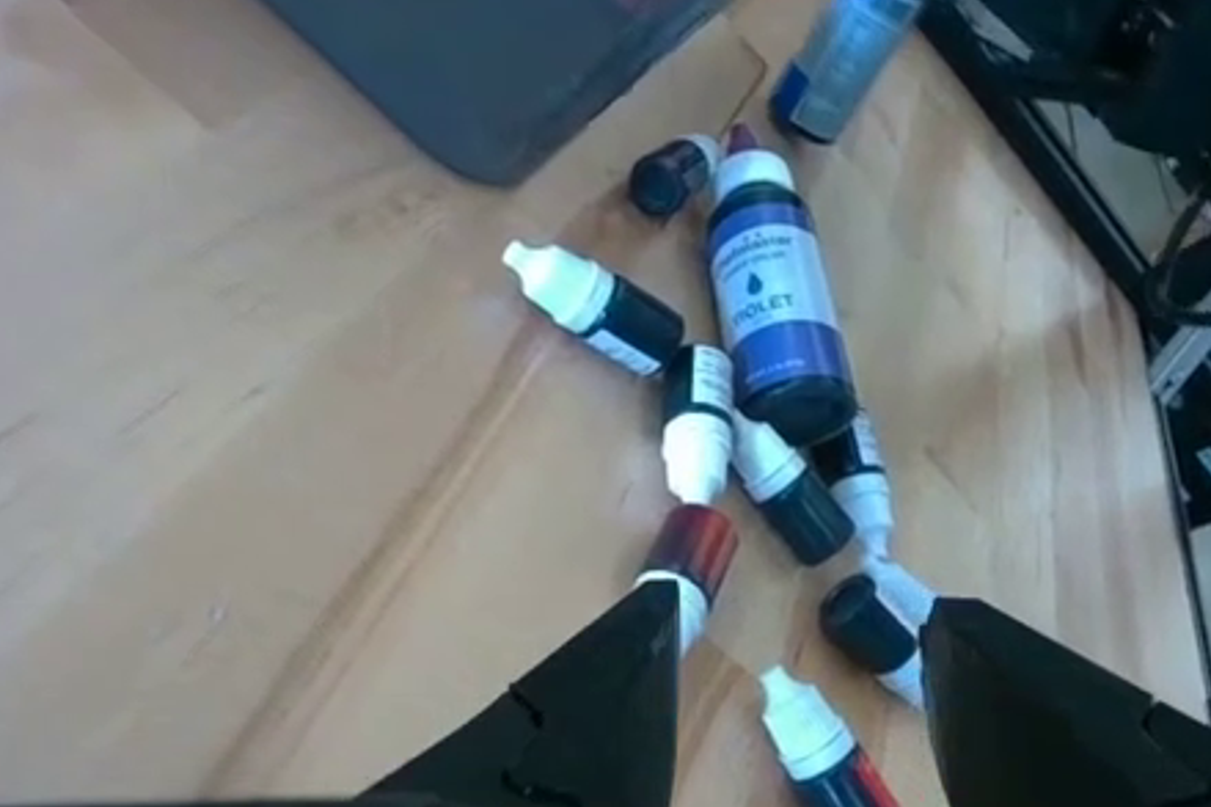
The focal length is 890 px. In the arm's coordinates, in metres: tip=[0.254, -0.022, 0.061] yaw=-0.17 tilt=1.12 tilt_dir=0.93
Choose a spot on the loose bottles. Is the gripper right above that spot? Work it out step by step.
Loose bottles: pixel (763, 378)
Going straight down, the gripper lands at: (482, 757)
Offset right in the image ≈ 0.057 m
Offset up in the image ≈ 0.108 m
Image right, in the arm's axes = (cos(yaw), sin(yaw)) = (cos(-0.17), sin(-0.17)) = (0.986, -0.169)
Image up, in the arm's axes = (-sin(yaw), cos(yaw)) = (0.169, 0.986)
Move = offset right * image right + offset up * image up = 0.057 * (0.986, -0.169) + 0.108 * (0.169, 0.986) = (0.074, 0.097) m
Goal = tip + move = (0.254, -0.022) + (0.074, 0.097) = (0.328, 0.075) m
Distance to move = sqrt(0.074^2 + 0.097^2) = 0.122 m
Lined up (within 0.02 m)? 0.122 >= 0.02, so no
